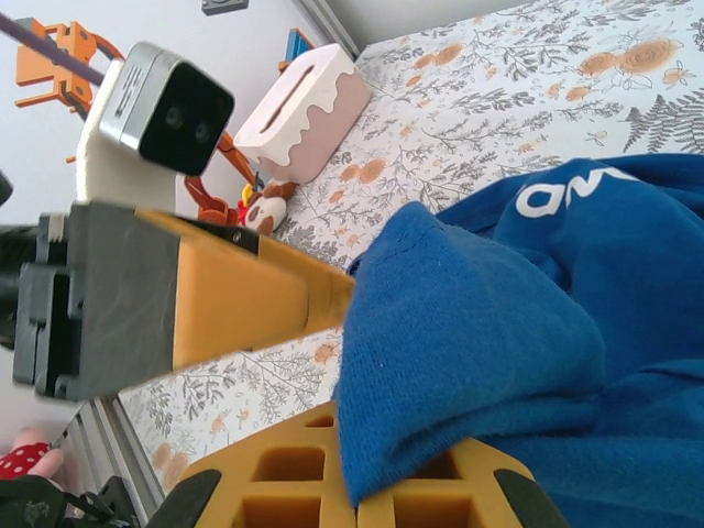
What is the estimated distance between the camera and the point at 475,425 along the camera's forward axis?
0.08 metres

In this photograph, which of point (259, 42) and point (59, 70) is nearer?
point (59, 70)

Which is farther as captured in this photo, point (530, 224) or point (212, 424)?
point (212, 424)

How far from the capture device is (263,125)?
62.2 cm

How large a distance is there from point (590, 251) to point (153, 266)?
21.3 cm

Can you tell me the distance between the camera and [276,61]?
0.76m

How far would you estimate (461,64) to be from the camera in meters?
0.55

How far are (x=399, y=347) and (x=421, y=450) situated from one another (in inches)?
0.67

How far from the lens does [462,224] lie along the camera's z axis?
389mm

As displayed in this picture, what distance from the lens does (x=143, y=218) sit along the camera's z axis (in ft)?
0.40

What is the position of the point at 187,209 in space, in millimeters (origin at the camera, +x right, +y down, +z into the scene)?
(-273, -88, 713)

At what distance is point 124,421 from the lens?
57.3 cm

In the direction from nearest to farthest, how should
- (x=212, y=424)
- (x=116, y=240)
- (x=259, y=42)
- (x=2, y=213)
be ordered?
1. (x=116, y=240)
2. (x=212, y=424)
3. (x=2, y=213)
4. (x=259, y=42)

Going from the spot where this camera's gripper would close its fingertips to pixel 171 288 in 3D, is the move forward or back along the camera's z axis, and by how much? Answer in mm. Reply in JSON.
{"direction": "forward", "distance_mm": 24}

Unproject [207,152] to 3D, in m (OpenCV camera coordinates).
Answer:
(-0.067, -0.051, 0.199)

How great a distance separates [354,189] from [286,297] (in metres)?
0.43

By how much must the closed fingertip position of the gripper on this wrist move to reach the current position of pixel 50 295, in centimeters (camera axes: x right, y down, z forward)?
(-9.5, -2.4, 4.0)

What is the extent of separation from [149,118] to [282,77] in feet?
1.81

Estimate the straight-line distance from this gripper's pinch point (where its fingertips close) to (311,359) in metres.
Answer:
0.34

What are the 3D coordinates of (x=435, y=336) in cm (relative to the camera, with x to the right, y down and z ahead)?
(1.4, 1.2, 7.2)

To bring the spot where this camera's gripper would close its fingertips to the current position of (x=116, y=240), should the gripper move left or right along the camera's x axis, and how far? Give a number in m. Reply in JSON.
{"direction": "left", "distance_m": 0.068}

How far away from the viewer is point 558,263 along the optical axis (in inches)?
10.00

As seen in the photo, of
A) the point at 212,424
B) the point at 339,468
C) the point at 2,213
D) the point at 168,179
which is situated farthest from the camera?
the point at 2,213

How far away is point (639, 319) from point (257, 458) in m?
0.21

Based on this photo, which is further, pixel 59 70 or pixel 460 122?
pixel 59 70

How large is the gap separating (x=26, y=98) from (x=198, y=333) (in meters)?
0.62

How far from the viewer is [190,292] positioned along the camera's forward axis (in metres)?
0.12
